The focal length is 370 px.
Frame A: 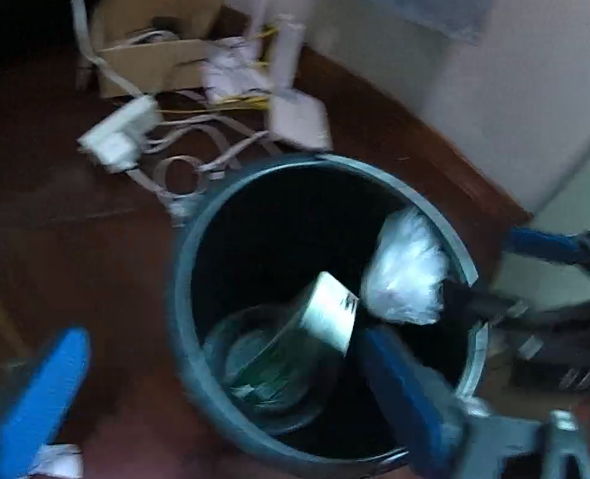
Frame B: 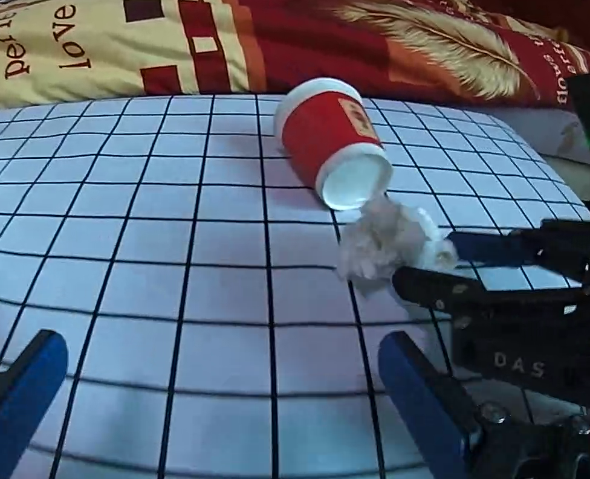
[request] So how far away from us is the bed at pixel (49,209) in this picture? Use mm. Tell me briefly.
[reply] About 214 millimeters.
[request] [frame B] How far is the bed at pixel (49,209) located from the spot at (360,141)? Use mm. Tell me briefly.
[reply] Best guess: 214 millimeters.
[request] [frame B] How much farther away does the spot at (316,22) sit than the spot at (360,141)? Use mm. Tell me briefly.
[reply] That's about 166 millimeters.
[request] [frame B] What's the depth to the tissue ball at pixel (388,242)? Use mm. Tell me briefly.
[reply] The tissue ball at pixel (388,242) sits about 184 millimeters away.
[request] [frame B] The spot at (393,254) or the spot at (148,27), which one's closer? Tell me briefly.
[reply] The spot at (393,254), I think.
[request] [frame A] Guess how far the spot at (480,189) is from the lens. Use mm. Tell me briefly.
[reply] The depth is 677 millimeters.
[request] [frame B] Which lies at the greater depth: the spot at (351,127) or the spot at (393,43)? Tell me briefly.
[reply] It would be the spot at (393,43).
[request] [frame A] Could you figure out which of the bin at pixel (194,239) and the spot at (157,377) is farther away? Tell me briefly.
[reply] It's the spot at (157,377).
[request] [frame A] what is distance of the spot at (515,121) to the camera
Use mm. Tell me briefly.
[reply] The spot at (515,121) sits about 557 millimeters away.
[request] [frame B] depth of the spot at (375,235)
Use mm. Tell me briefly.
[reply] Looks like 190 millimeters.
